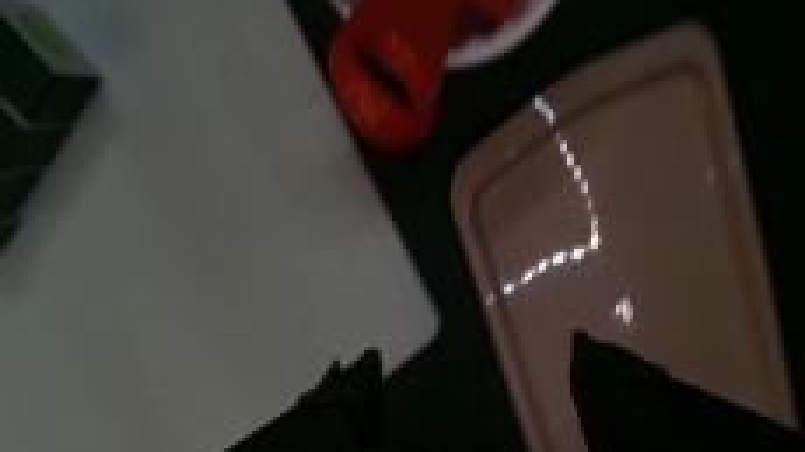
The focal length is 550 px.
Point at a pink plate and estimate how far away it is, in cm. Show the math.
Position in the image: (624, 247)
Endpoints: (500, 351), (763, 268)
Size in pixels = √((763 - 500)² + (351 - 268)²) = 276 px
Physical size ≈ 14.2 cm
Distance = focal length · physical size / size in pixels = 550 · 14.2 / 276 = 28.3 cm
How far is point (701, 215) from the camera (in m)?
0.281
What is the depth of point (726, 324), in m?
0.296
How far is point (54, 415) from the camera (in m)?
0.278
